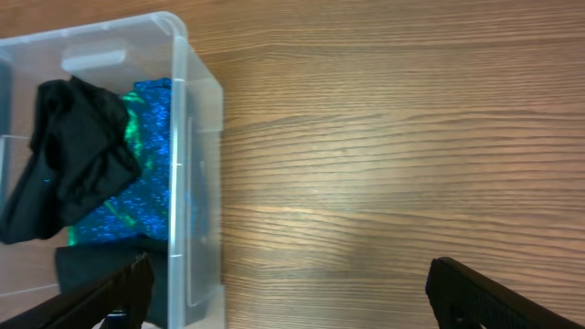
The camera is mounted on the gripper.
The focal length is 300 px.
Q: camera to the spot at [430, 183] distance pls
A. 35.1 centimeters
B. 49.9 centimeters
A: A. 35.1 centimeters
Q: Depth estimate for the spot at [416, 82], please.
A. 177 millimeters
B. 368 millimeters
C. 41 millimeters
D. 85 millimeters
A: B. 368 millimeters
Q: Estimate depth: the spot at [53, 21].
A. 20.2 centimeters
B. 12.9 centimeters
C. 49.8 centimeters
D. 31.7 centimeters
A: C. 49.8 centimeters
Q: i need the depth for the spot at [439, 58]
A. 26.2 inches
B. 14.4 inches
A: B. 14.4 inches
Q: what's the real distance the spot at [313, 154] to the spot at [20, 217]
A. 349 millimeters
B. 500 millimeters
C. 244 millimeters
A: A. 349 millimeters
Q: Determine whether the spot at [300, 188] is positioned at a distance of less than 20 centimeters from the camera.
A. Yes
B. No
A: B. No
